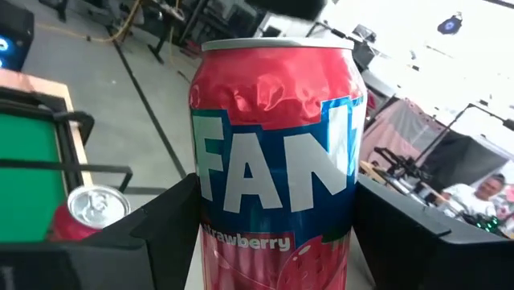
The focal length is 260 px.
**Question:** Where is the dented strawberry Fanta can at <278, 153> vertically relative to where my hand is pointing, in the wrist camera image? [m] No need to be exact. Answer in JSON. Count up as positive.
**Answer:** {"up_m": 0.03}

